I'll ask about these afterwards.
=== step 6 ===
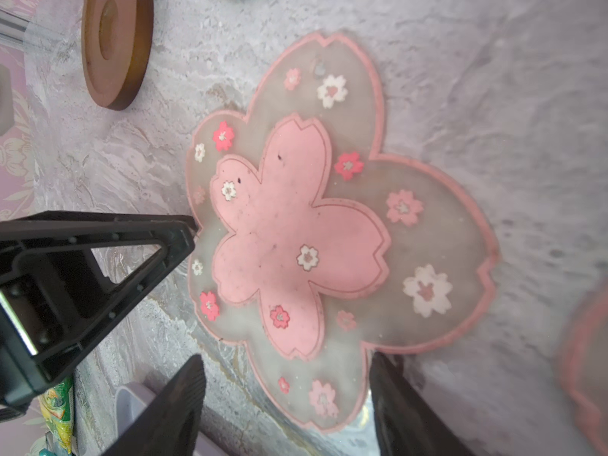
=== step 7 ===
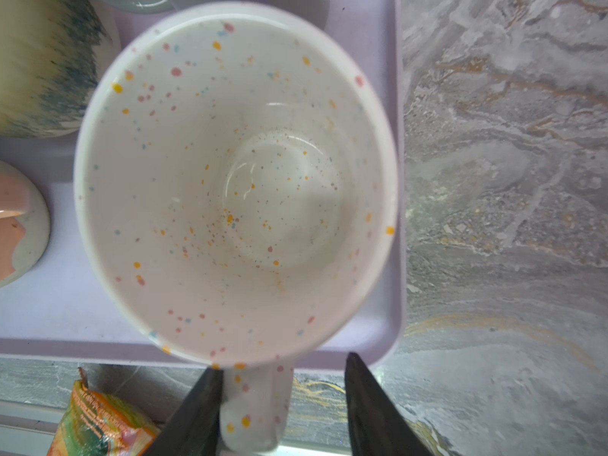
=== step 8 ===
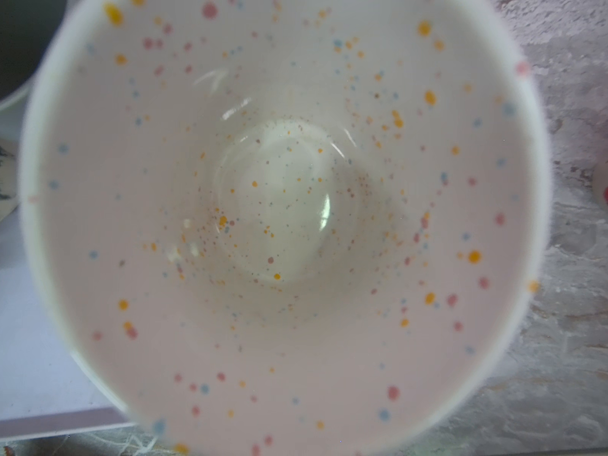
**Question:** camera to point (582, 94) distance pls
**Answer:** 194 millimeters

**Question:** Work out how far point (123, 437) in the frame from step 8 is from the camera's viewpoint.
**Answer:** 191 millimeters

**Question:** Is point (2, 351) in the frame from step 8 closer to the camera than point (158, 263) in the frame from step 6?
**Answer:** No

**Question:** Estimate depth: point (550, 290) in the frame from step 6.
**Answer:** 71 millimeters

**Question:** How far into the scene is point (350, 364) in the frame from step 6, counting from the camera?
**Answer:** 104 millimeters

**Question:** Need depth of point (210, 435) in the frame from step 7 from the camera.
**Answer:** 72 millimeters

